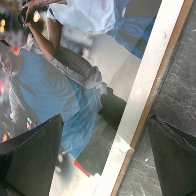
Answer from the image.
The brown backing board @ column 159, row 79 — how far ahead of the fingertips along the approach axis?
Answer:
approximately 2.3 centimeters
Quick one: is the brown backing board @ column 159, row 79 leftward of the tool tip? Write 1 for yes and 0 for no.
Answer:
0
